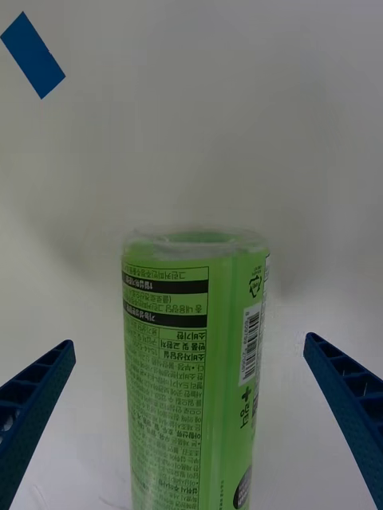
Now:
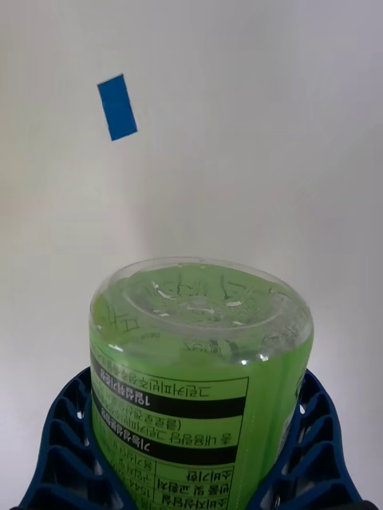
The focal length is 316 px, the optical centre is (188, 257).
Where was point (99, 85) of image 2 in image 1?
[1, 38]
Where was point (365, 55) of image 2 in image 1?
out of view
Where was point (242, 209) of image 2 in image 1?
[214, 122]
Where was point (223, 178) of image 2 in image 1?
[180, 95]
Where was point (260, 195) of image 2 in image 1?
[229, 98]
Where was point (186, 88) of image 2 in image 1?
[101, 2]
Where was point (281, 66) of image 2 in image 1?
out of view
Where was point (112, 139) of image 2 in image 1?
[41, 97]
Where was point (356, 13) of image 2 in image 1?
out of view
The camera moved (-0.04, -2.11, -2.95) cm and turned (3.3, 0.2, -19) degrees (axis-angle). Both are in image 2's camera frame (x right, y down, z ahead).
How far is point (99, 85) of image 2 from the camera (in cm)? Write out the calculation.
Same point in image 1: (1, 38)
Lens distortion: too large to triangulate
Estimated depth ~ 20.1 cm
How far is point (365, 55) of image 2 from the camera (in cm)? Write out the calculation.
Same point in image 1: out of view, so can't triangulate
Estimated depth ~ 16.4 cm
